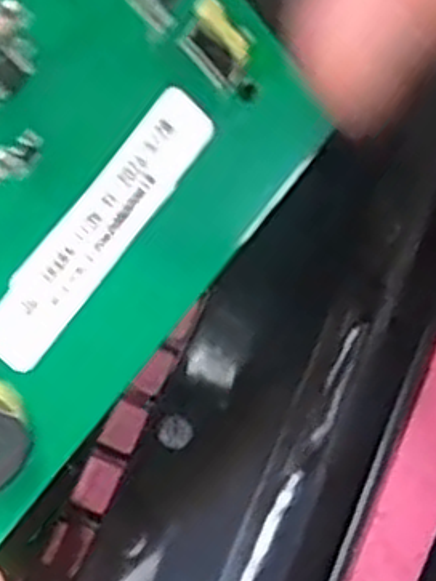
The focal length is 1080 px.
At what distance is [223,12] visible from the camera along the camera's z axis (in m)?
0.170

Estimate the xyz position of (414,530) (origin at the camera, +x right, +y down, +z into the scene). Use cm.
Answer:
(4.6, 5.6, 25.4)

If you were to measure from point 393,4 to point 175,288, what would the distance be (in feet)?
0.188

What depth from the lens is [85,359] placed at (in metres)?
0.170

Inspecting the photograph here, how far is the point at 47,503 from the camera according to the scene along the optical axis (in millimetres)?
242

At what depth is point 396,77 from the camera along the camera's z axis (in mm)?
150

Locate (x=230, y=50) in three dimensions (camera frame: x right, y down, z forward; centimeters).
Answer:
(0.2, -3.7, 17.1)

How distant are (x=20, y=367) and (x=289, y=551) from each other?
103 millimetres

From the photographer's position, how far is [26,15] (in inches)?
6.11

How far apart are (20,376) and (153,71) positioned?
5.1cm

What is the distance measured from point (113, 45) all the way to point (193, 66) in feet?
0.045

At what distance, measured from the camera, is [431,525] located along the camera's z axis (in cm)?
25.5

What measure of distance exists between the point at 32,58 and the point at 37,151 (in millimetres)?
13

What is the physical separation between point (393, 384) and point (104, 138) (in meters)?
0.117

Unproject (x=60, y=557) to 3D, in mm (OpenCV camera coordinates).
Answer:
(-36, 60, 239)

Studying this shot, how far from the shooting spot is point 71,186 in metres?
0.162

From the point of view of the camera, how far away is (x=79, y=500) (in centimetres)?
24.4

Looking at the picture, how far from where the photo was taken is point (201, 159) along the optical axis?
17.3cm
